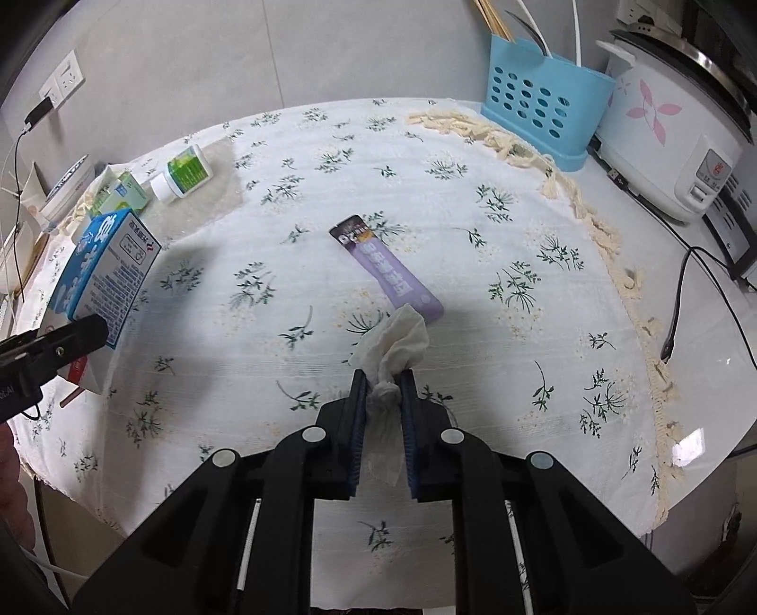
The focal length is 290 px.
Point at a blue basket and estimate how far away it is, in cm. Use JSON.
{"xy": [550, 101], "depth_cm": 22.0}
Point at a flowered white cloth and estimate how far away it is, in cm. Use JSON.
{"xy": [250, 312], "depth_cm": 18.5}
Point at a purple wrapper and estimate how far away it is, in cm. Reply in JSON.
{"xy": [403, 289], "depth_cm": 18.6}
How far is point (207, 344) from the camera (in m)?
0.173
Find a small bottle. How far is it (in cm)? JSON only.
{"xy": [185, 171], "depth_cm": 22.8}
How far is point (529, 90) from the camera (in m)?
0.233
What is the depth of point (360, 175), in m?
0.253
